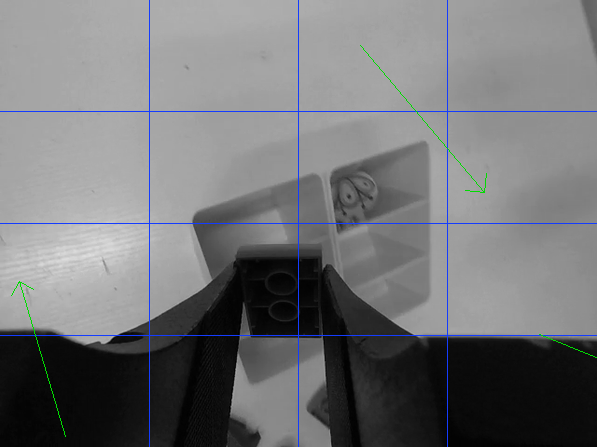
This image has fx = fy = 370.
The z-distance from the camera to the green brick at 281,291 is 14.5 cm.
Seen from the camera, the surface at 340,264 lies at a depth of 28.9 cm.
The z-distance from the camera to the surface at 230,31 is 38.0 cm.
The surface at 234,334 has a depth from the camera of 12.3 cm.
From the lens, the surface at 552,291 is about 49.4 cm away.
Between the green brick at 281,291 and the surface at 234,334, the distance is 2.9 cm.
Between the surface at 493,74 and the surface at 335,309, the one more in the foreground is the surface at 335,309.
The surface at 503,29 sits 49.7 cm from the camera.
